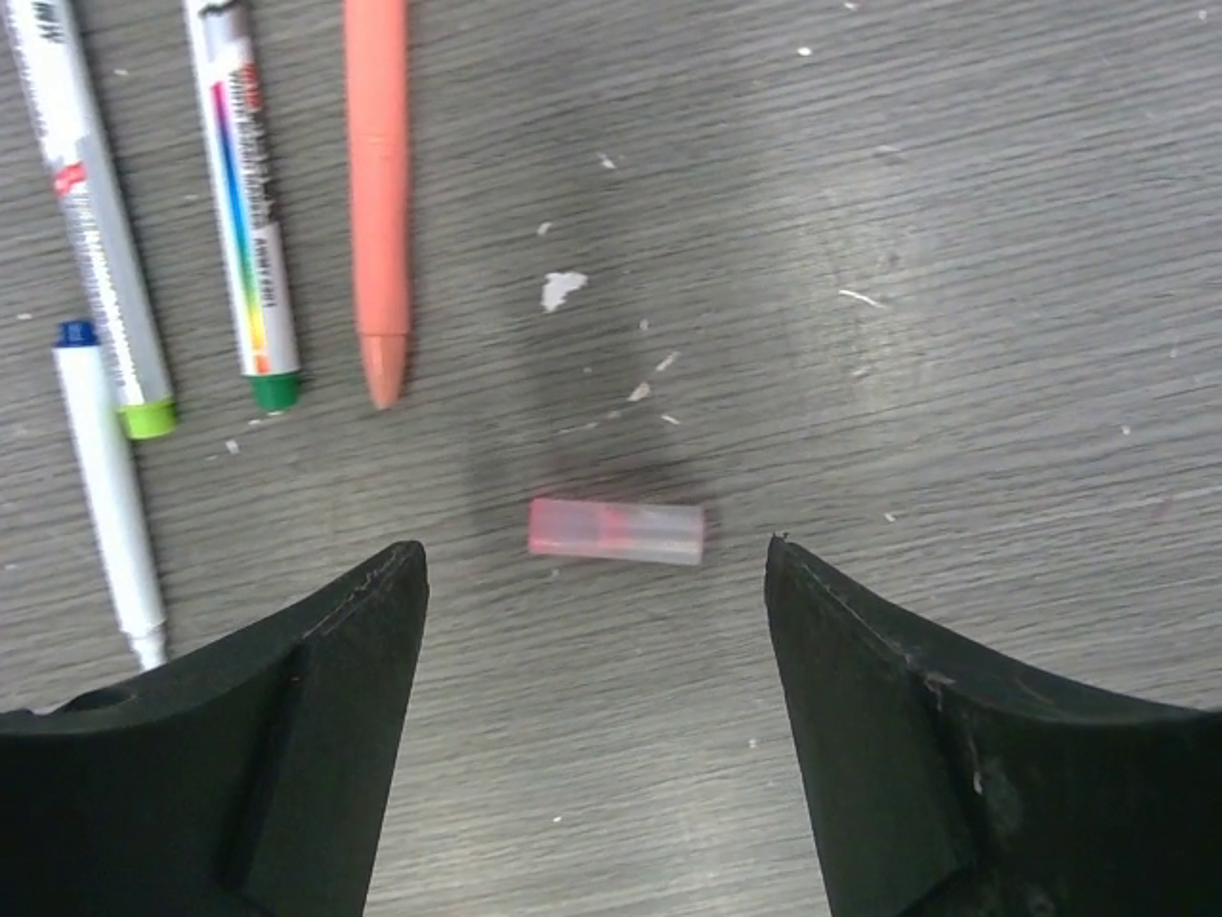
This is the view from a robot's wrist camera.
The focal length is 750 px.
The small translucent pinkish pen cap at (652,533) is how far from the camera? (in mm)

173 mm from the camera.

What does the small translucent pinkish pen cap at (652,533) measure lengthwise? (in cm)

Maybe 4.0 cm.

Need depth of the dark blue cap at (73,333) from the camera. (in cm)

I'd say 15.7 cm.

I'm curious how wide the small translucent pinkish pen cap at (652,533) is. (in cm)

Something like 1.3 cm.

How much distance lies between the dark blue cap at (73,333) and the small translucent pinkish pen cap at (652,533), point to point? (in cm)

Just about 13.2 cm.

